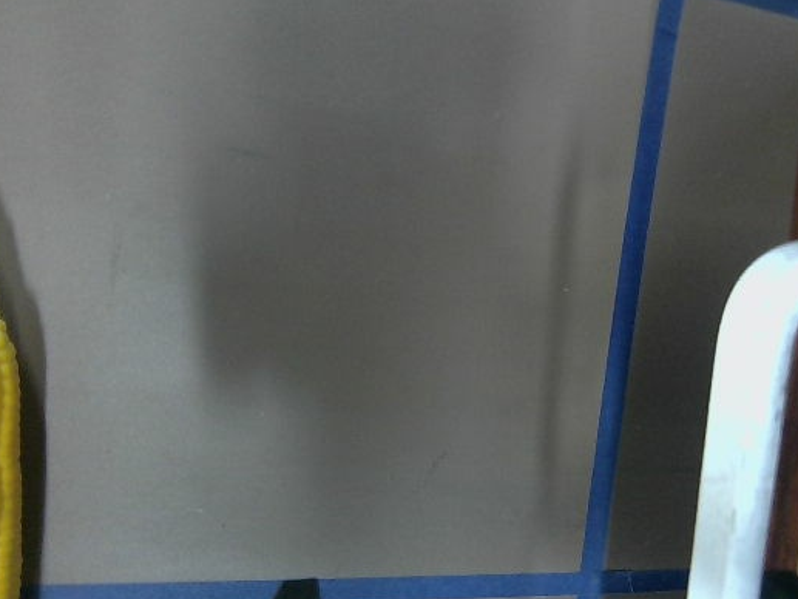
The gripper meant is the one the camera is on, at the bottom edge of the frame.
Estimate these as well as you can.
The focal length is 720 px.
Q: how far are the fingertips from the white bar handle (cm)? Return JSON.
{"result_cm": 8.8}
